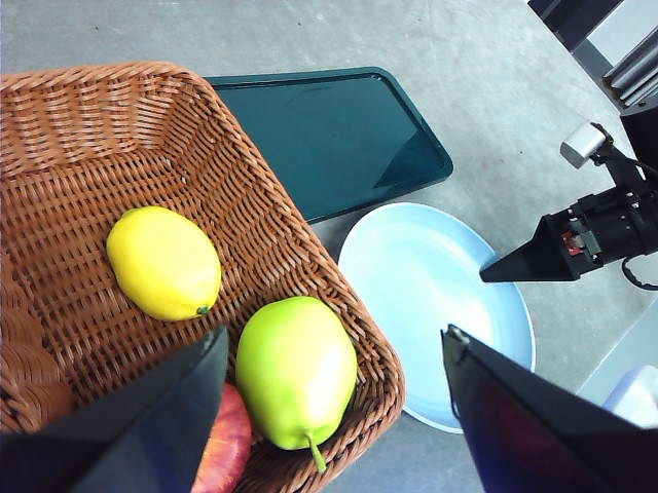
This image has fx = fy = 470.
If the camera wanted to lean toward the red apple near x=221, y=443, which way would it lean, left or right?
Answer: left
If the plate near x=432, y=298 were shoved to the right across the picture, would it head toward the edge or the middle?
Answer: the edge
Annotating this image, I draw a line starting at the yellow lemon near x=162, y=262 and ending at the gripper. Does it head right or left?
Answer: right
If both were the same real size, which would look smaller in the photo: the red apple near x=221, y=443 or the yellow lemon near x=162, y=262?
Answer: the yellow lemon
